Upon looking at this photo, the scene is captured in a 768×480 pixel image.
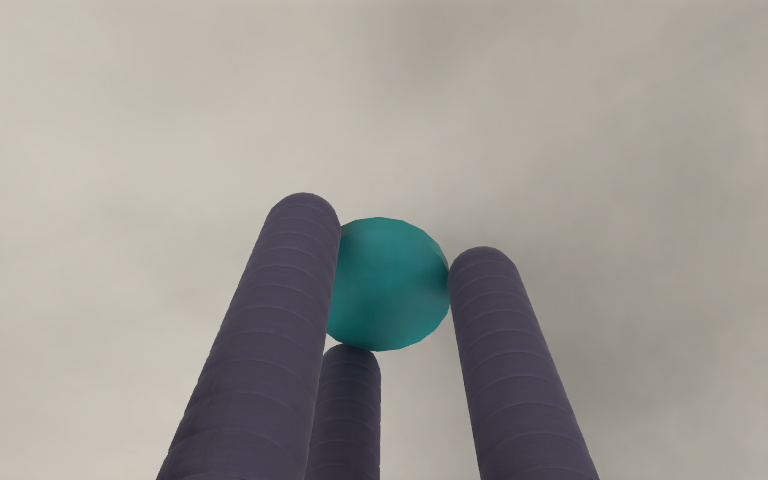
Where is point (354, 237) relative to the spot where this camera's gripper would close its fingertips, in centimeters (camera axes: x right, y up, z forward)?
(-0.5, 1.1, -1.3)

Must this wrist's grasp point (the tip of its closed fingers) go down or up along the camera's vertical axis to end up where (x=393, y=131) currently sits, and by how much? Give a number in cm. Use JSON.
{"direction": "up", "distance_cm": 5.0}

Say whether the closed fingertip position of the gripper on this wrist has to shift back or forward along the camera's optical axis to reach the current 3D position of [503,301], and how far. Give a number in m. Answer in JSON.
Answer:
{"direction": "back", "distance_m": 0.031}

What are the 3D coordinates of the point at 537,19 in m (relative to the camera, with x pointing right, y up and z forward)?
(0.050, 0.072, 0.183)

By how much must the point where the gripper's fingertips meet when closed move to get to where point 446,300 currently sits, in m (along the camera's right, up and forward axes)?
(0.017, -0.005, -0.005)

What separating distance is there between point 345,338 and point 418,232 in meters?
0.033

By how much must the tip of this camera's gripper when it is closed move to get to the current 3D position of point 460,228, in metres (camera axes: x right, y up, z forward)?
(0.032, 0.015, 0.081)

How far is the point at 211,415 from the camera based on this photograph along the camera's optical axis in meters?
0.066

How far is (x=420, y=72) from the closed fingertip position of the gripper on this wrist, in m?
0.086

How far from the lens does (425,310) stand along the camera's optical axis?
0.442 feet

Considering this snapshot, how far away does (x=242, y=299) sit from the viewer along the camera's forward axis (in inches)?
3.47

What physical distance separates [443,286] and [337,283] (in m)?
0.025

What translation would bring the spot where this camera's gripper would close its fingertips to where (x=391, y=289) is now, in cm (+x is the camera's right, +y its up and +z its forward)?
(0.3, -0.1, -1.1)

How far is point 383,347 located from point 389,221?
3.4 centimetres

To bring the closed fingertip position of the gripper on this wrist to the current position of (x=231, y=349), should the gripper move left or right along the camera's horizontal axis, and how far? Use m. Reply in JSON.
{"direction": "left", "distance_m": 0.020}

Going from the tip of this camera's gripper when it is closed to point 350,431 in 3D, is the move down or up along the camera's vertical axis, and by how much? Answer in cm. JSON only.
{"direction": "down", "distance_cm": 3.0}

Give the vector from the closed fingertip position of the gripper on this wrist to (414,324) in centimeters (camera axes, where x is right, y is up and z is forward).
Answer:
(0.9, -1.1, -0.4)

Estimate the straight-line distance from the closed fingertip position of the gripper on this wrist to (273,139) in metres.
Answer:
0.088

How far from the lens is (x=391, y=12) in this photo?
0.182m

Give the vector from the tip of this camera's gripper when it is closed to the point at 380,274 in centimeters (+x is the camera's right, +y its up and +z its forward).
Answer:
(0.0, 0.2, -1.2)
